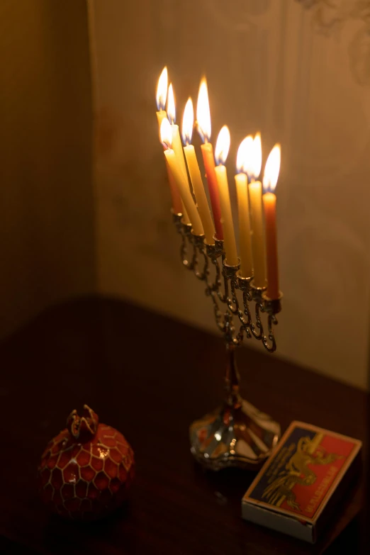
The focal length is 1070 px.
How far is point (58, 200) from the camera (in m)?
0.767
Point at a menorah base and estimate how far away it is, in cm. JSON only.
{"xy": [234, 437], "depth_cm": 59.3}
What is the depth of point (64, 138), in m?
0.757
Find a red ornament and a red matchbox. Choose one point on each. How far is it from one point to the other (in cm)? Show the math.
Red ornament: pixel (85, 468), depth ≈ 54.6 cm
Red matchbox: pixel (301, 480), depth ≈ 56.8 cm
Gap in the image plane ≈ 11.3 cm
Depth gap = 56.8 − 54.6 = 2.2 cm
Straight-line distance = √(gap in the image plane² + depth gap²) = √(11.3² + 2.2²) = 11.5 cm
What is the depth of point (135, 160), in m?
0.756
